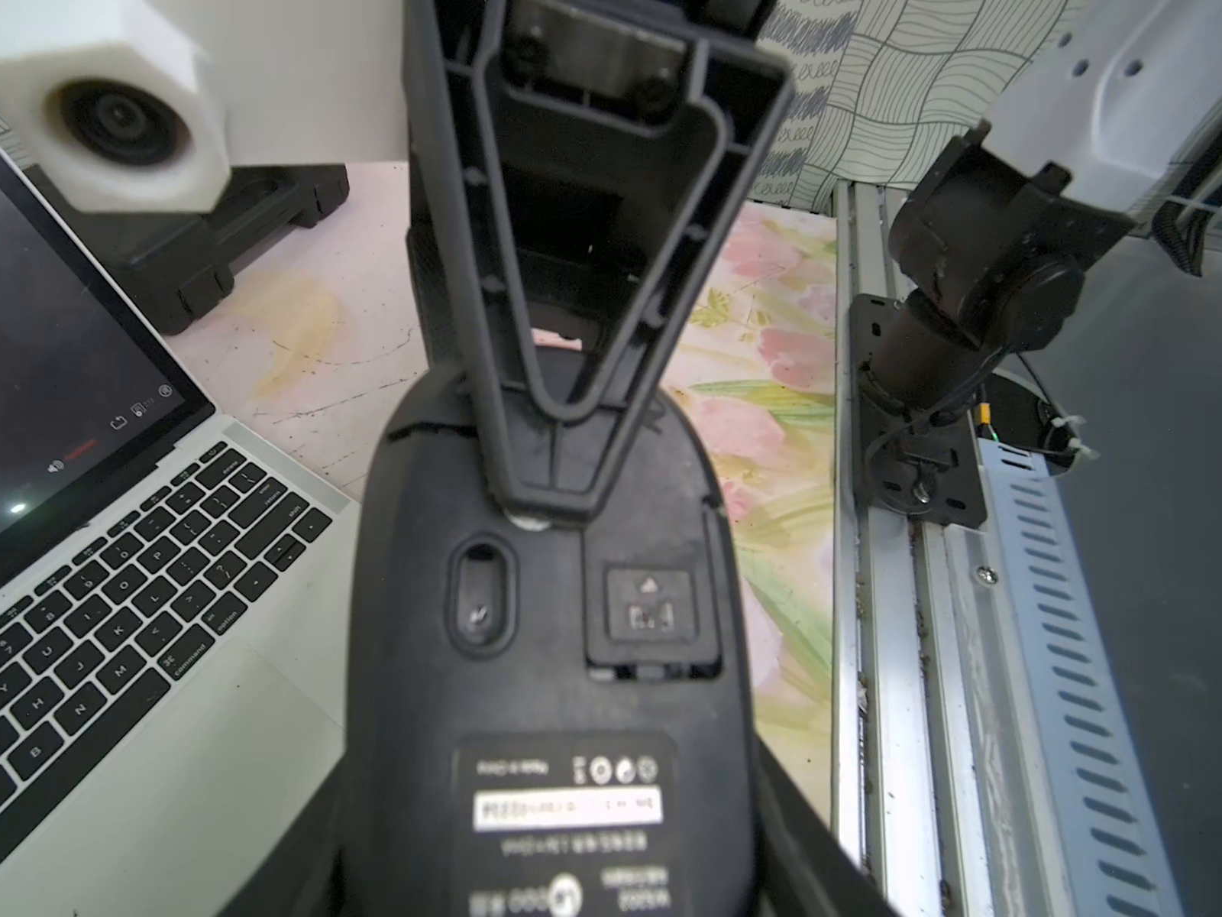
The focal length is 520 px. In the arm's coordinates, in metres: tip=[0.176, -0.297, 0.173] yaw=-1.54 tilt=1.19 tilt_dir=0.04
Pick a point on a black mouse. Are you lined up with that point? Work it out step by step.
Black mouse: pixel (538, 634)
Spot straight below the gripper: (548, 737)
Gap right in the picture: about 0.000 m
Gap up in the picture: about 0.001 m
Picture right, in the arm's axes = (cos(yaw), sin(yaw)) = (cos(-1.54), sin(-1.54)) = (0.031, -1.000)
Picture up, in the arm's axes = (-sin(yaw), cos(yaw)) = (1.000, 0.031)
Move = gap right * picture right + gap up * picture up = 0.000 * (0.031, -1.000) + 0.001 * (1.000, 0.031) = (0.001, 0.000) m
Goal = tip + move = (0.176, -0.297) + (0.001, 0.000) = (0.177, -0.297) m
Length of the move = sqrt(0.001^2 + 0.000^2) = 0.001 m
Lined up (within 0.02 m)? 0.001 < 0.02, so yes
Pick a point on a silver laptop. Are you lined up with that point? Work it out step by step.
Silver laptop: pixel (166, 778)
Spot straight below the gripper: (548, 737)
Gap right in the picture: about -0.166 m
Gap up in the picture: about 0.019 m, ignoring height (the point only appears below the landing spot because of the viewpoint)
Picture right, in the arm's axes = (cos(yaw), sin(yaw)) = (cos(-1.54), sin(-1.54)) = (0.031, -1.000)
Picture up, in the arm's axes = (-sin(yaw), cos(yaw)) = (1.000, 0.031)
Move = gap right * picture right + gap up * picture up = -0.166 * (0.031, -1.000) + 0.019 * (1.000, 0.031) = (0.014, 0.167) m
Goal = tip + move = (0.176, -0.297) + (0.014, 0.167) = (0.190, -0.130) m
Length of the move = sqrt(0.014^2 + 0.167^2) = 0.168 m
Lined up (within 0.02 m)? 0.168 >= 0.02, so no
